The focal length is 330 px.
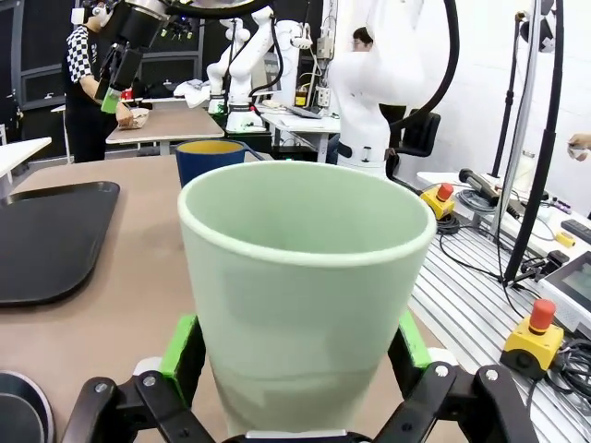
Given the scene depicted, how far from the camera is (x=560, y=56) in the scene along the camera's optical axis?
34.5 centimetres

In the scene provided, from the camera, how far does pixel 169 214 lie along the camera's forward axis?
0.456 meters

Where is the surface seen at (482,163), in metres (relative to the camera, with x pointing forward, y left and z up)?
(2.476, -1.577, 0.532)

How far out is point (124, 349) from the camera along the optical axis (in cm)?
22.8

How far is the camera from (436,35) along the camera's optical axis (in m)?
2.681

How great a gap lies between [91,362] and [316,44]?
4.499 metres

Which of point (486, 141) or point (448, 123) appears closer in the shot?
point (486, 141)

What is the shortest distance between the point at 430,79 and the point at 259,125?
83.81 inches

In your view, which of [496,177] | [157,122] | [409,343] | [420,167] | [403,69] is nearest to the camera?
[409,343]

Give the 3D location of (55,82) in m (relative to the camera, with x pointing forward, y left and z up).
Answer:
(3.248, 3.095, 1.872)

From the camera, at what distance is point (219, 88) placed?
2.282m

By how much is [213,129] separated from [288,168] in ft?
5.354

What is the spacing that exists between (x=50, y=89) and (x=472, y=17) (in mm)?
4849

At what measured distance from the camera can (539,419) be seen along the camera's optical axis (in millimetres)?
300

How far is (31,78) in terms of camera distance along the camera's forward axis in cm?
306.2

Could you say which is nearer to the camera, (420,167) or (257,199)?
(257,199)

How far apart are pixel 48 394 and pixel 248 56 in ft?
5.447

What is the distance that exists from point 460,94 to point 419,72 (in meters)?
2.509

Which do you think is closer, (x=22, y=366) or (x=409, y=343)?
(x=409, y=343)

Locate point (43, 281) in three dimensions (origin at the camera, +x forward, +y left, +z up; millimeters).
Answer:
(278, 264, -58)

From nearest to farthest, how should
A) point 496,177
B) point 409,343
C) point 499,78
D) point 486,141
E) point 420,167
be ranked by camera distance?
point 409,343, point 496,177, point 499,78, point 486,141, point 420,167

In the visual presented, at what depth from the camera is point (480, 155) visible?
2479 mm

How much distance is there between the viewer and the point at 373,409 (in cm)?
20.1
